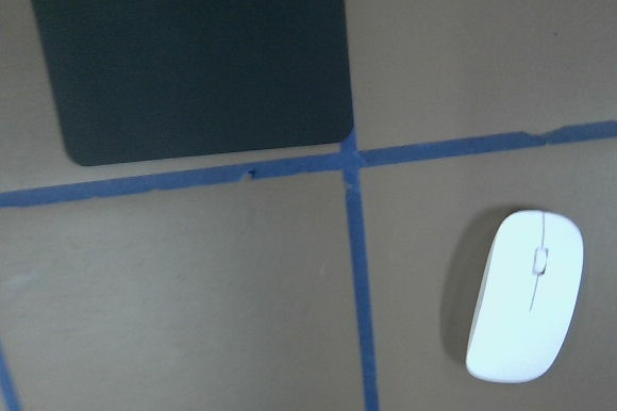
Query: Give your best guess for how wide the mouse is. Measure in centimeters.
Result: 6.0 centimetres
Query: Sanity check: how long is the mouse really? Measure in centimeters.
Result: 11.5 centimetres
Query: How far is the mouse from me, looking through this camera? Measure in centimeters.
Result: 30.5 centimetres
